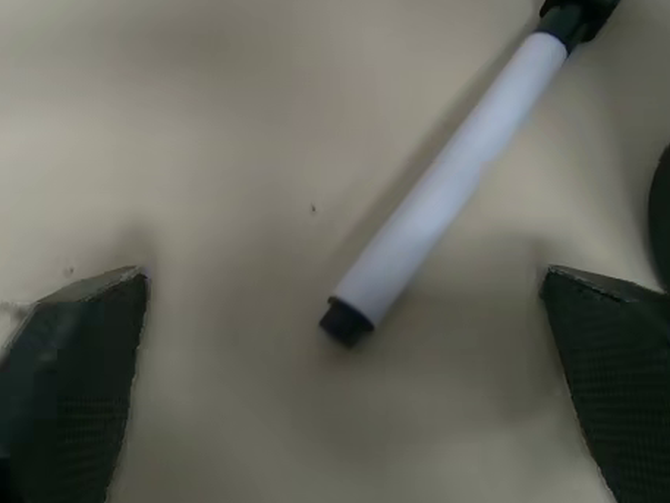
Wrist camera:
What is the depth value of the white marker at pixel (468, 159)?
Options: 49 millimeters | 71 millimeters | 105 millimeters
105 millimeters
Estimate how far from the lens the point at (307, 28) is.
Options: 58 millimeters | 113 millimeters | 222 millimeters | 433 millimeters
113 millimeters
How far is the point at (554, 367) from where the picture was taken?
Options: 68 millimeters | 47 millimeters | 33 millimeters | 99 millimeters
99 millimeters
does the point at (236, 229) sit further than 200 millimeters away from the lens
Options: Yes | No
No
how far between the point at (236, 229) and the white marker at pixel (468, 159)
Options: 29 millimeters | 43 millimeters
43 millimeters
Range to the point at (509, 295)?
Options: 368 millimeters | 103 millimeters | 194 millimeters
103 millimeters
